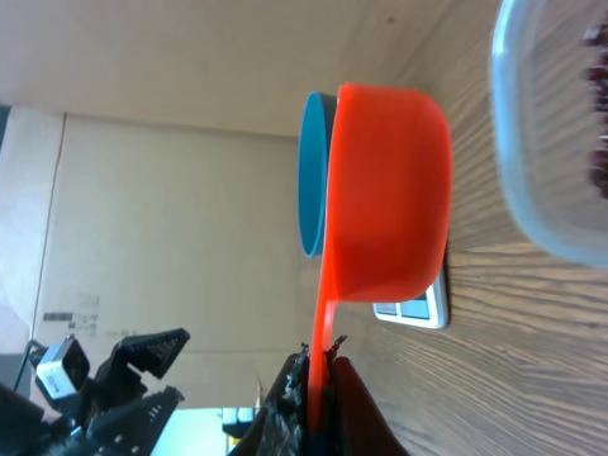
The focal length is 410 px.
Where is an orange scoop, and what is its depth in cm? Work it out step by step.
Pixel: (390, 141)
Edge pixels: (323, 258), (438, 269)
Span in the image = √((438 - 323)² + (269 - 258)²) = 116 px
Real span ≈ 2.9 cm
Distance = focal length · real span / span in the image = 410 · 2.9 / 116 = 10.2 cm
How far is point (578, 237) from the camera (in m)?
0.129
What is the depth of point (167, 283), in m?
1.124
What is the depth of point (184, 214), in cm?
113.2
